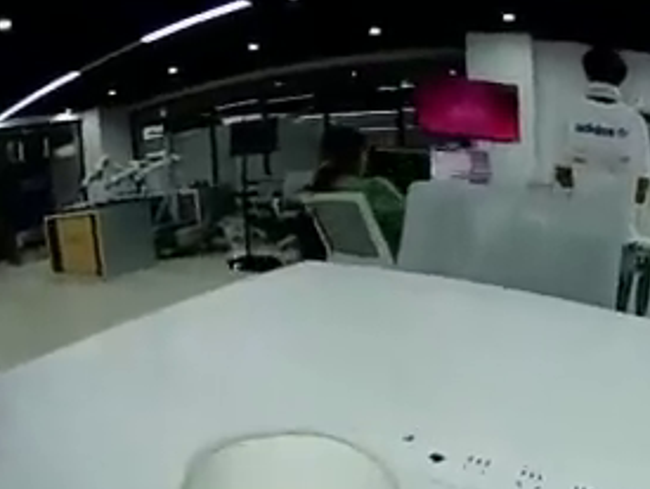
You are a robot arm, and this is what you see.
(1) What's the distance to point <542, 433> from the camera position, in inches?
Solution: 15.1 inches
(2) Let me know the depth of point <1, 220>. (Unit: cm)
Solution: 532.2 centimetres
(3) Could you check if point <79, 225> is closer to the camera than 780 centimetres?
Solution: yes
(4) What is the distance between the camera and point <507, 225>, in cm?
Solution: 93.0 centimetres
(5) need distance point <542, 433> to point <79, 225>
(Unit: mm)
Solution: 5021 millimetres
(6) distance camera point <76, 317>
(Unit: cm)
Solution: 320.2 centimetres
